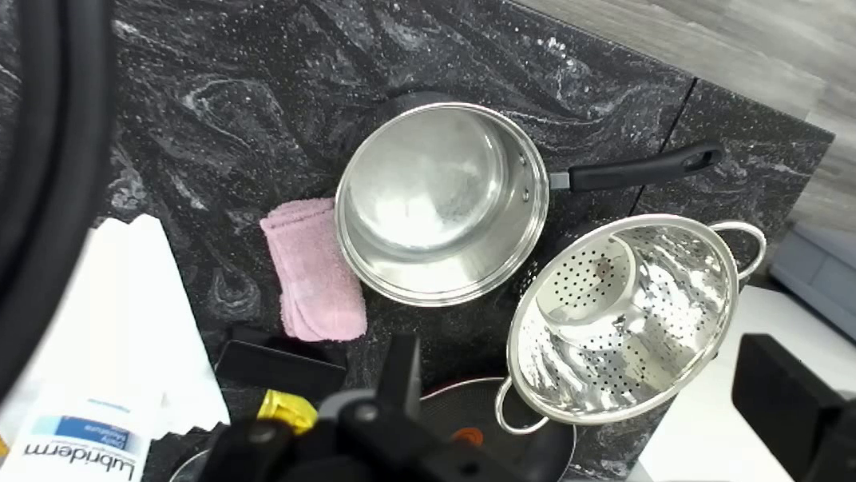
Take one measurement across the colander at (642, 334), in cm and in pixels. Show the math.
True size ~ 18.9 cm
Opposite edges: (533, 280), (704, 365)
Size in pixels = sqrt((704 - 533)**2 + (365 - 280)**2) = 191 px
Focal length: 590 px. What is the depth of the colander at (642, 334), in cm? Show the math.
Depth = focal length * true size / size in pixels = 590 * 18.9 / 191 = 58.4 cm
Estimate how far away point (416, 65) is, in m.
0.506
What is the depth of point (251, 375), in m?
0.589
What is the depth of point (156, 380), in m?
0.590
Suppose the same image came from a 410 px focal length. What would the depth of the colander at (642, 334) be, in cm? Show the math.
Depth = focal length * true size / size in pixels = 410 * 18.9 / 191 = 40.6 cm
